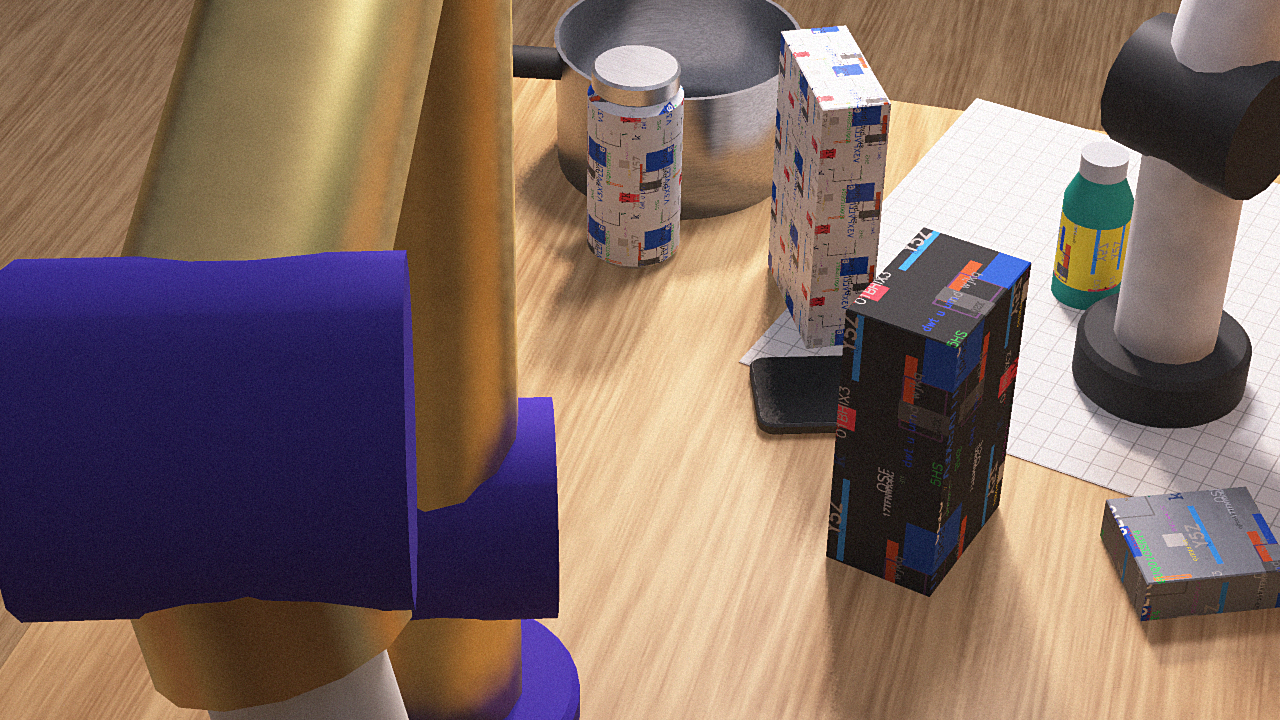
[INFO] camera-to-bottle at (1093, 228) distance: 156 centimeters
[INFO] estimated 3D distance, the bottle at (1093, 228) to the box at (925, 408): 31 centimeters
[INFO] distance from camera to the box at (925, 408): 130 centimeters
[INFO] range to the jar at (634, 156): 157 centimeters
[INFO] depth at point (517, 410): 116 centimeters
